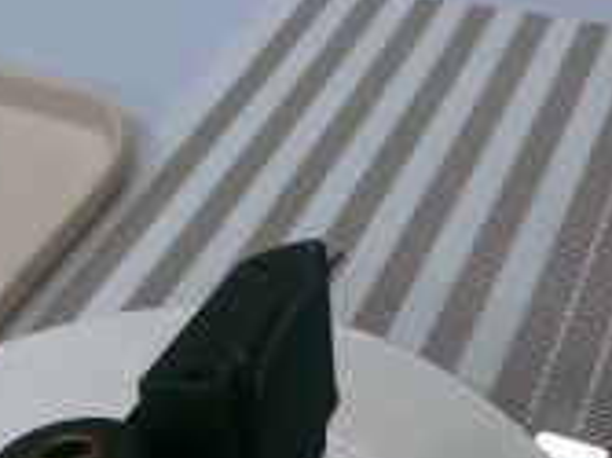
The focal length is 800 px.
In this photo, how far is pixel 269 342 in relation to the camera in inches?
3.19

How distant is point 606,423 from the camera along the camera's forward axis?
0.191 m

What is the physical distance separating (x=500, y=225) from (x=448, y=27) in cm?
10.3

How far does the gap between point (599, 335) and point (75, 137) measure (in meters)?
0.194

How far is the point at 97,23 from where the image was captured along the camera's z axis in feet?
1.169

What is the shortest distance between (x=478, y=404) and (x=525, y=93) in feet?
0.477

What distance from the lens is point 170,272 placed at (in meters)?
0.258

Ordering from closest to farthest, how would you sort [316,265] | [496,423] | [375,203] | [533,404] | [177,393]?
[177,393]
[316,265]
[496,423]
[533,404]
[375,203]

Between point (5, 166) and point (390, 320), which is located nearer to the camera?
point (390, 320)

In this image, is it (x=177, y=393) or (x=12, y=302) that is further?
(x=12, y=302)

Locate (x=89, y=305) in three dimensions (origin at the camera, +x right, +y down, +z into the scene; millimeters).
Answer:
(-62, 24, 257)

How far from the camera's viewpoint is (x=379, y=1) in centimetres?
32.8

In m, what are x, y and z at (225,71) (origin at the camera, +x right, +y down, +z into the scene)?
(-0.028, -0.059, 0.318)

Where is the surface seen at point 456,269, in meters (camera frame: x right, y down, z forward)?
(0.044, 0.012, 0.232)

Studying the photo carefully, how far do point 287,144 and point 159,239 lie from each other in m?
0.054

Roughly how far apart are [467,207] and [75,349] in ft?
0.388

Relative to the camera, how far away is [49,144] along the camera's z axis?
30.5cm

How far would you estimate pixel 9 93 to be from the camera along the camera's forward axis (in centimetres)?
32.1

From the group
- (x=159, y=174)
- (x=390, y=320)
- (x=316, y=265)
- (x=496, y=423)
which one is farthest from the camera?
(x=159, y=174)

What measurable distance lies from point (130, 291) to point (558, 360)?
13.0 cm

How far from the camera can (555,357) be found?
0.677ft

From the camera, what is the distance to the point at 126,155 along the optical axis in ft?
0.935

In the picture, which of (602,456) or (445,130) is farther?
(445,130)
